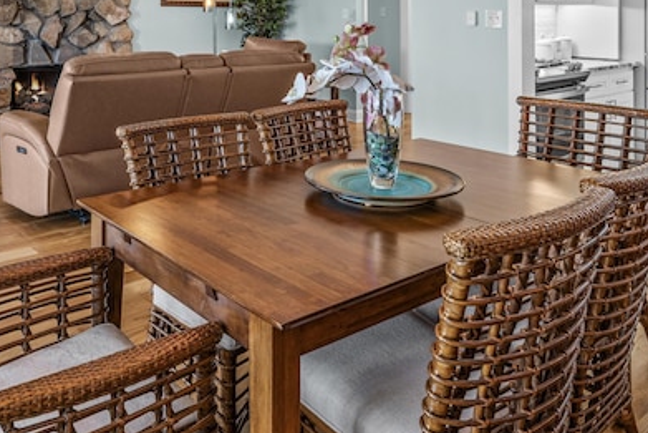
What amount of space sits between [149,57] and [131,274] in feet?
4.08

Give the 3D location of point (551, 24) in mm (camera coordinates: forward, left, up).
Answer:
(6337, -1994, 1708)

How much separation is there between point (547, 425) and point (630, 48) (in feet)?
18.4

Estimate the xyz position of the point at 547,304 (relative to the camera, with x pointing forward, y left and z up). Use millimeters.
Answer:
(1171, -350, -137)

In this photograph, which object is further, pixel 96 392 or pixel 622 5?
pixel 622 5

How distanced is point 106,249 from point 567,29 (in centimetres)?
567

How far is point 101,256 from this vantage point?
1.67m

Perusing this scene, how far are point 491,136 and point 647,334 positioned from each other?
2.55 m

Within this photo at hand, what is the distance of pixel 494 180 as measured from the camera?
82.4 inches

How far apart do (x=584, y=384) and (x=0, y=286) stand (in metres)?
1.25

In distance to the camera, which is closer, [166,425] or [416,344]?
[166,425]

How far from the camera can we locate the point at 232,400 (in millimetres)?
1561

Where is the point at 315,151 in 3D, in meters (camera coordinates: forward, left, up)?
(2.55, 0.03, 0.24)

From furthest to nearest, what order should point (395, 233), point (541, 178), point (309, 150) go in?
point (309, 150) → point (541, 178) → point (395, 233)

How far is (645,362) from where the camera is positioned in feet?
8.60

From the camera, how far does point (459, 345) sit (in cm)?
109

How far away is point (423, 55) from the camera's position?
17.1 ft

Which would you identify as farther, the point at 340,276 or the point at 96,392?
the point at 340,276

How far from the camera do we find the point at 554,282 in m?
1.15

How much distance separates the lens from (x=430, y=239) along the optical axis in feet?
5.11

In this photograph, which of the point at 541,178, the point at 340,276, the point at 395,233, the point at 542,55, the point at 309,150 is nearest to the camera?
the point at 340,276

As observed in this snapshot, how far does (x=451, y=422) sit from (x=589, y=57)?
5836 mm

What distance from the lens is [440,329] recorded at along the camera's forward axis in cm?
110
